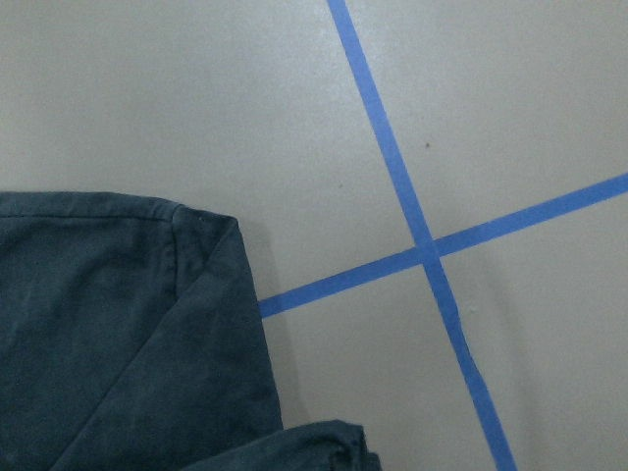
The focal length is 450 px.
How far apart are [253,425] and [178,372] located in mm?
51

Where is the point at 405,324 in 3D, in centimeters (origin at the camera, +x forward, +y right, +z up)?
(24.8, 4.9, -4.9)

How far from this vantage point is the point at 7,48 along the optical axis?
0.29 m

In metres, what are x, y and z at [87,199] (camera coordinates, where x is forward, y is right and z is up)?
(0.272, -0.137, 0.021)

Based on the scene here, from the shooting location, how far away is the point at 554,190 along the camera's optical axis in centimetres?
24.9

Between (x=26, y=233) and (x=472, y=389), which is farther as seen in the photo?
(x=26, y=233)

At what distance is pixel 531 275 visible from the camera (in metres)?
0.24

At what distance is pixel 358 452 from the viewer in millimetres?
171

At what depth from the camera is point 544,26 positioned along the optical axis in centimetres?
26.2

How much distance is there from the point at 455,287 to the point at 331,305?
0.227ft

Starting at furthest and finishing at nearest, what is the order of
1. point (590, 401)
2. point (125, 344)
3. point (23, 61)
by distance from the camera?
point (23, 61) > point (125, 344) > point (590, 401)

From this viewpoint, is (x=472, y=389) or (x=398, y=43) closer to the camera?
(x=472, y=389)

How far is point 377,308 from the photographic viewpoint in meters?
0.25

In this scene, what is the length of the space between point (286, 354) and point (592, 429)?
0.16 m

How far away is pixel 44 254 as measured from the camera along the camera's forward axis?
0.27m

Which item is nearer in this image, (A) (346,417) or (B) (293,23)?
(A) (346,417)

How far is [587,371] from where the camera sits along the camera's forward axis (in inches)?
9.31

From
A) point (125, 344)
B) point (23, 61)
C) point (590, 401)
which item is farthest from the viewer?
point (23, 61)

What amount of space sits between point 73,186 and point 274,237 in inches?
5.10

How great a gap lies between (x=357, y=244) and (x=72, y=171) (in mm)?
181

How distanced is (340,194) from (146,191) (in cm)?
11.7

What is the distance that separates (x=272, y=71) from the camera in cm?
27.5

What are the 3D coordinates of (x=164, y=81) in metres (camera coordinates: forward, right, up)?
(0.280, -0.093, 0.094)
